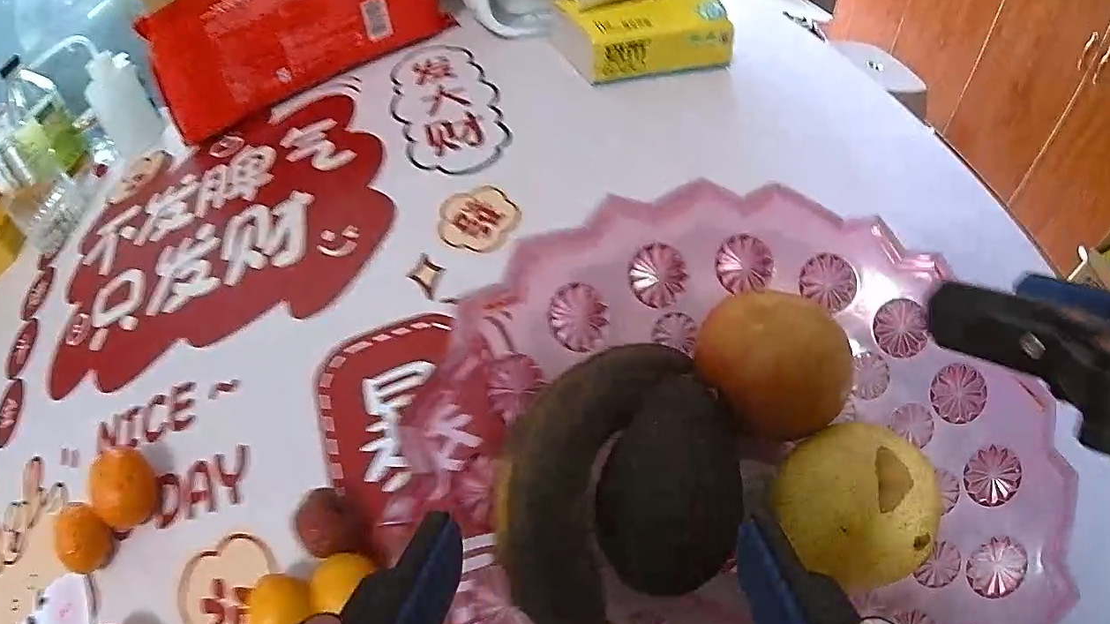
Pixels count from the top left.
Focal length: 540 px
### Keeping the camera still, which direction would the red-orange apple have to move to be centred left-to-right in the image? Choose left or right.
1) left
2) right
1

### Which side of the red-orange apple is the dark red fruit at (323, 524) on in the image, left or right?
1) left
2) right
1

### From the camera's view, compared with the red package, is the pink scalloped fruit tray at (992, 477) right or left?
1) right
2) left
1

### Destination is the red package. Moving the yellow pear there: closer to the camera or farther from the camera?
1) closer
2) farther
2

### To be horizontally centred in the wrist-camera photo, does the yellow pear need to move right or left?
1) left
2) right
1

### Against the pink scalloped fruit tray at (992, 477), is the blackened curled banana positioned right or left in this shot?
1) left
2) right
1

